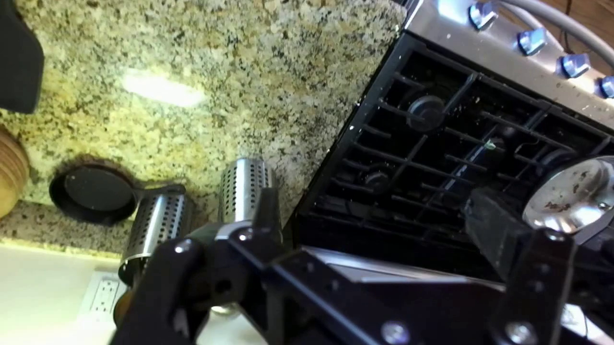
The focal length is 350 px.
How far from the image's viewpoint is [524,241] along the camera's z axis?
0.404 feet

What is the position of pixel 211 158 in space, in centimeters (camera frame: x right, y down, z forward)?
(-20.8, -3.1, 75.2)

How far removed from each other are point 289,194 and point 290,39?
37.3 centimetres

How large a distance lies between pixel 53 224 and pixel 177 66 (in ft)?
1.598

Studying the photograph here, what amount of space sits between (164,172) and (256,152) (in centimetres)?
20.4

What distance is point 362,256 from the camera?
1.012m

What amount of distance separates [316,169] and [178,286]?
712 millimetres

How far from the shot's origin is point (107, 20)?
21.63 inches

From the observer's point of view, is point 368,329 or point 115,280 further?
point 115,280

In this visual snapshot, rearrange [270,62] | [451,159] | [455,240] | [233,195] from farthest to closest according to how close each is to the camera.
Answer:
[455,240]
[451,159]
[233,195]
[270,62]

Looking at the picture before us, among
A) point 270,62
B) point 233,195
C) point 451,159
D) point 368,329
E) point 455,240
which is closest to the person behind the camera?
point 368,329

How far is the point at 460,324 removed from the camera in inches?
3.21

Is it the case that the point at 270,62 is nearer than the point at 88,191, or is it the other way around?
the point at 270,62

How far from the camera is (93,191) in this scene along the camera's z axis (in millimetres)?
762

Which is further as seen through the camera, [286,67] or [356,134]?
[356,134]

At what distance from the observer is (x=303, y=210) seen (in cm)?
87.5

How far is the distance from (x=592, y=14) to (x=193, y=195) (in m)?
2.041

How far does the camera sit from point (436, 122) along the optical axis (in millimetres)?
735

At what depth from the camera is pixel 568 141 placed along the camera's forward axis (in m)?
0.825

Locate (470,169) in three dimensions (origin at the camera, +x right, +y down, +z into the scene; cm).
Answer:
(39.4, -0.9, 85.8)

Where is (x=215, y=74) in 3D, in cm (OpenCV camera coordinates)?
(-16.8, -17.7, 62.7)

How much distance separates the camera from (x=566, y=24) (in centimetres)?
66.9

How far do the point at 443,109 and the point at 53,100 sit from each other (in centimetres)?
72.9
